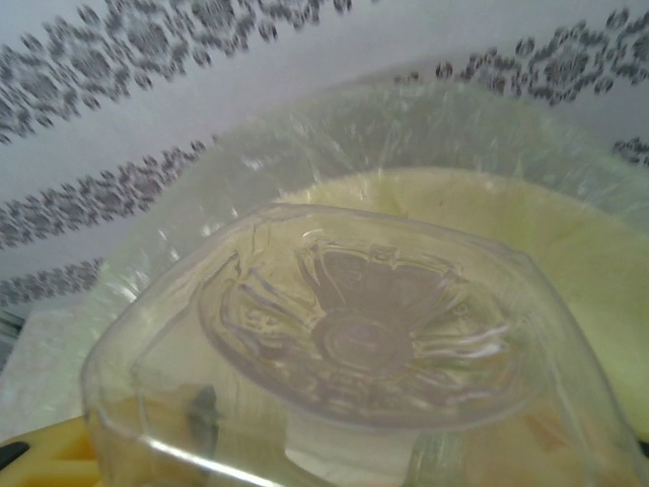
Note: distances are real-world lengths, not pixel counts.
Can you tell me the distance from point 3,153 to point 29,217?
0.113 metres

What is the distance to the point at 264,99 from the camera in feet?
1.139

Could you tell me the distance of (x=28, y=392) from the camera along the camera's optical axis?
63.4cm

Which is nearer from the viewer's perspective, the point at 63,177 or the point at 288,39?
the point at 288,39

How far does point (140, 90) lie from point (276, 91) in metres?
0.119

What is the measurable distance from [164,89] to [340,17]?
0.162 metres

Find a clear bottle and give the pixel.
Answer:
(355,335)

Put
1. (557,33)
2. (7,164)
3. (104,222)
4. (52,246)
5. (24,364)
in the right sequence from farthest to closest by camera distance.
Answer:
(24,364)
(52,246)
(104,222)
(7,164)
(557,33)

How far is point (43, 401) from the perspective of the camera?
2.008 ft

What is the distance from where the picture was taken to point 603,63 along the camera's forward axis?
1.006 ft

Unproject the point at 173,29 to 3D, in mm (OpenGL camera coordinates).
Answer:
(-114, 165, -300)

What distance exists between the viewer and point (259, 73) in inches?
12.86

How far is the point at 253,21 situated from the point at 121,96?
0.469 ft

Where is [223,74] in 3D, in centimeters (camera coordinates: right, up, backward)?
(-8.4, 14.3, -32.9)

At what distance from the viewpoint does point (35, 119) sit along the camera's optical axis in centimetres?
37.2

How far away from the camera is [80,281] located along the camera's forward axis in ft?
2.078

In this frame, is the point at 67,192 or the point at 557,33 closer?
the point at 557,33

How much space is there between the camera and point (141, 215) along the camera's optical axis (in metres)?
0.486
